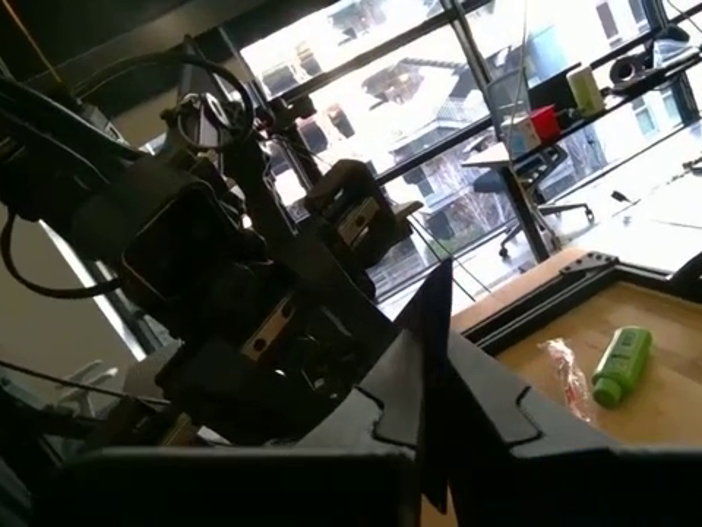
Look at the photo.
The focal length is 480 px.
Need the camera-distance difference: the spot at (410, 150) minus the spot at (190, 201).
Approximately 338 centimeters
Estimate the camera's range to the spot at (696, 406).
Approximately 37 centimeters
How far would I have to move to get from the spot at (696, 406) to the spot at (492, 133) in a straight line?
Approximately 341 centimeters
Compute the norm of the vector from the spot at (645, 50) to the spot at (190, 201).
Approximately 312 centimeters
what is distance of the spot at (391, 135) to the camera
Approximately 357 centimeters
